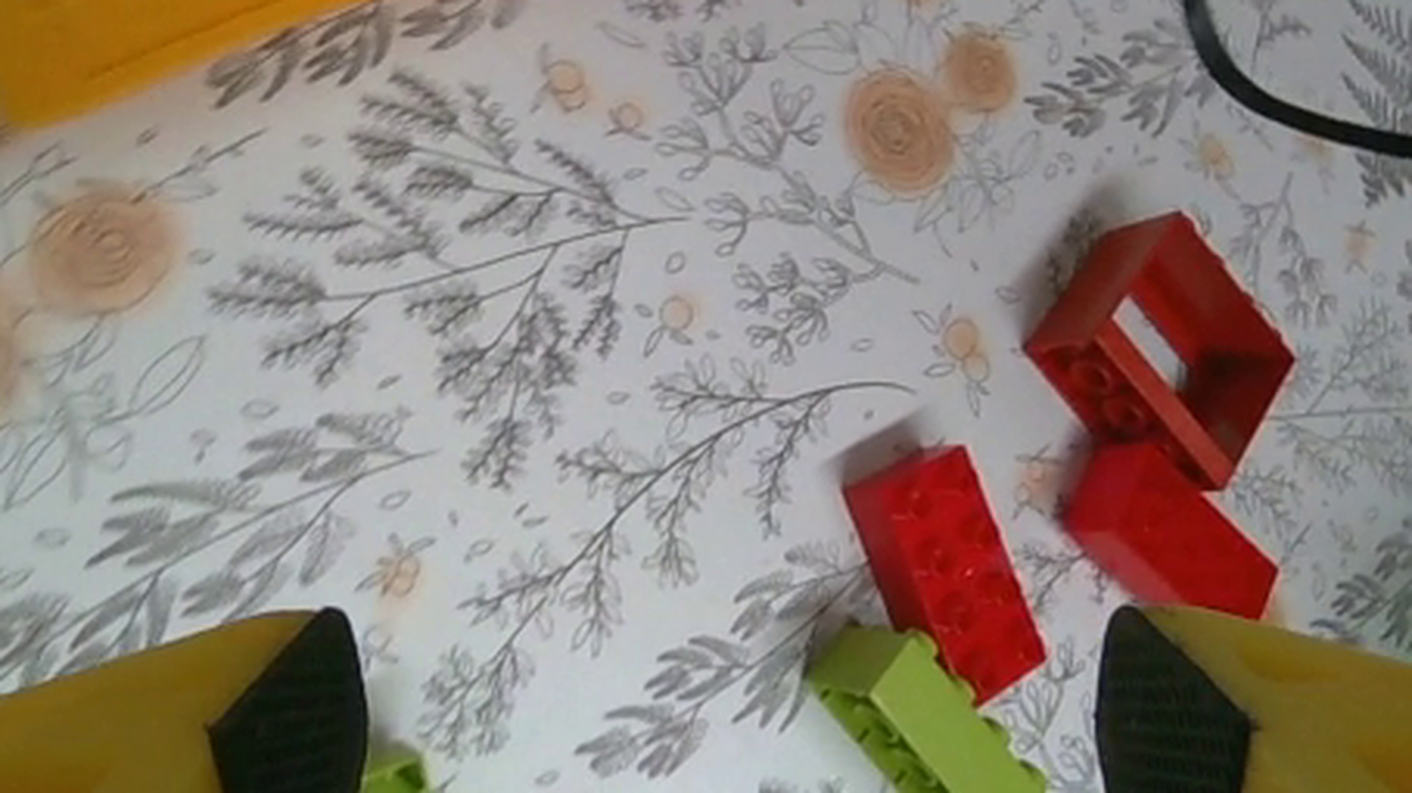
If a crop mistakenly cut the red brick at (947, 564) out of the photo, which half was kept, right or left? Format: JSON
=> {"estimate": "left"}
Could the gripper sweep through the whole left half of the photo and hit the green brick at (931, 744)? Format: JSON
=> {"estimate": "no"}
